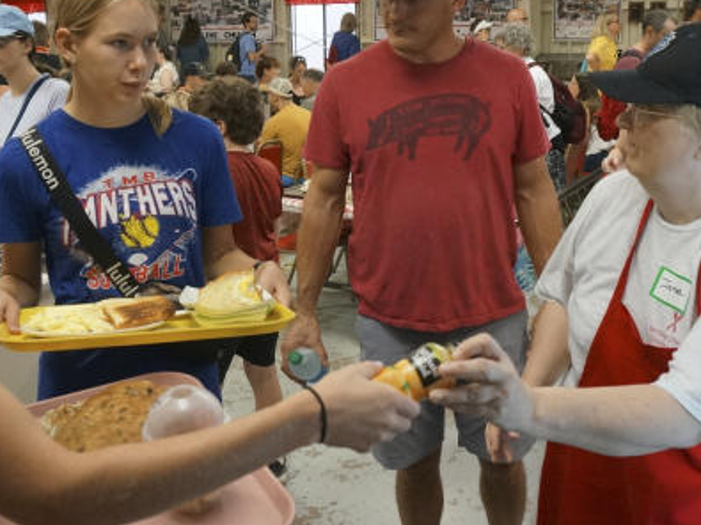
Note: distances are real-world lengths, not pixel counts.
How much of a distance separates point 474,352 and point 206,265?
841 millimetres

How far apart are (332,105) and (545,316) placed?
2.90 ft

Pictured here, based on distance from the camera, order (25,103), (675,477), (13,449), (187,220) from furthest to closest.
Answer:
(25,103) > (187,220) > (675,477) > (13,449)

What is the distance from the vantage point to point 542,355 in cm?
174

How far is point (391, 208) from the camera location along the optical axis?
2168 mm

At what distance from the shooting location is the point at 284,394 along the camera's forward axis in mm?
3954

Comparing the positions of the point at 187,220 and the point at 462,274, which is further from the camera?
the point at 462,274

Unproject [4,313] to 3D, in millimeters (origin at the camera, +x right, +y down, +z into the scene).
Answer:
(-750, 110, 1639)

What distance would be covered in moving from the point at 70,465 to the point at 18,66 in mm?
2857

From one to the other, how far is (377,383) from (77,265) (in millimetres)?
911

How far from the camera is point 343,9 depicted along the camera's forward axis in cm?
1483

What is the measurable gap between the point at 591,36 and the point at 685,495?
1262 cm

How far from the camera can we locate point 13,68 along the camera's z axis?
326cm

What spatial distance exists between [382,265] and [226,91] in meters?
1.66

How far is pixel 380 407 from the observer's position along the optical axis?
43.5 inches

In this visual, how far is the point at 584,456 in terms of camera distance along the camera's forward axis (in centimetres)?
155

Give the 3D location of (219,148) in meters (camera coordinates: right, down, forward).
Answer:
(-0.32, -0.28, 1.88)

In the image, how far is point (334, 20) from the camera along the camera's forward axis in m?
15.0

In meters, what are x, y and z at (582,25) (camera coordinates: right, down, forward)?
(3.73, -3.83, 12.88)

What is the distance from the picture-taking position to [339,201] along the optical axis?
2.38 m

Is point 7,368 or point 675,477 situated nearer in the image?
point 675,477

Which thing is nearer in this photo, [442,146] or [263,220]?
[442,146]

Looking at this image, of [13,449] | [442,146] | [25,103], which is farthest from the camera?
[25,103]
